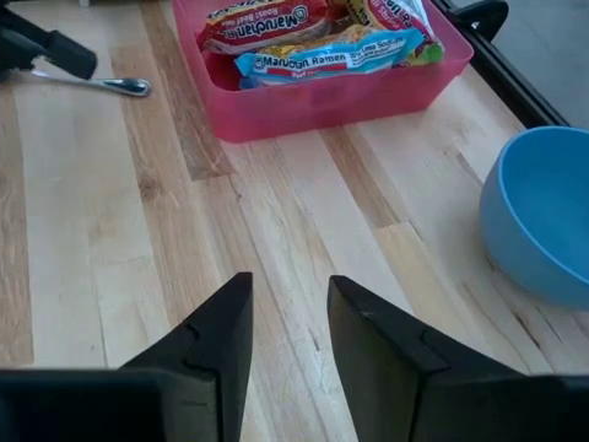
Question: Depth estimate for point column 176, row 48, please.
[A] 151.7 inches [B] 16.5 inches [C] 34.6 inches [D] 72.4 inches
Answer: B

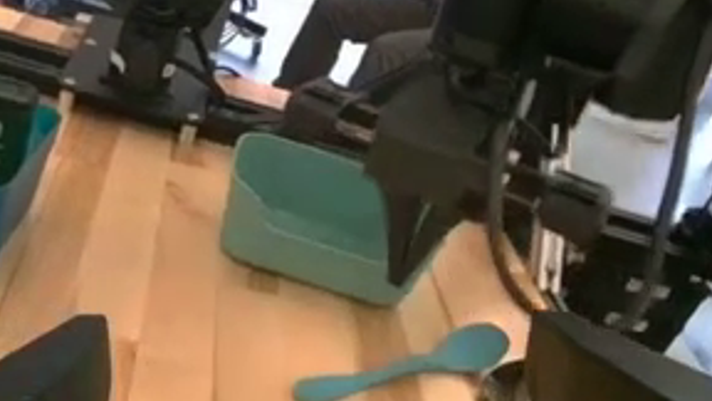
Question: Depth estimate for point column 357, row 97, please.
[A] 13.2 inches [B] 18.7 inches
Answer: B

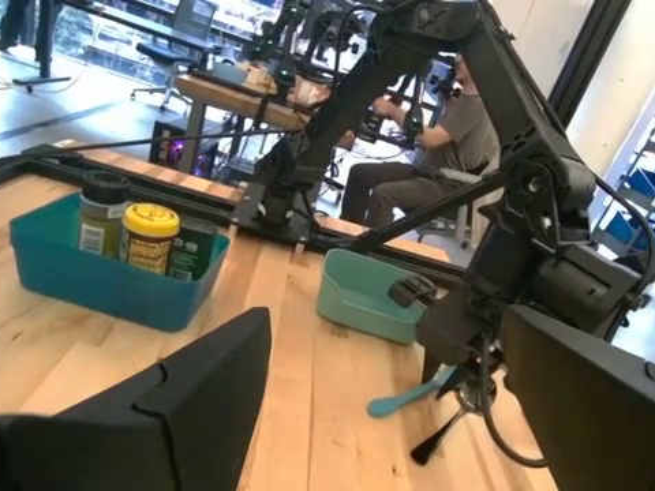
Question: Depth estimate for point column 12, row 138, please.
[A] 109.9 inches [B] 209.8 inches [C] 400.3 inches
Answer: A

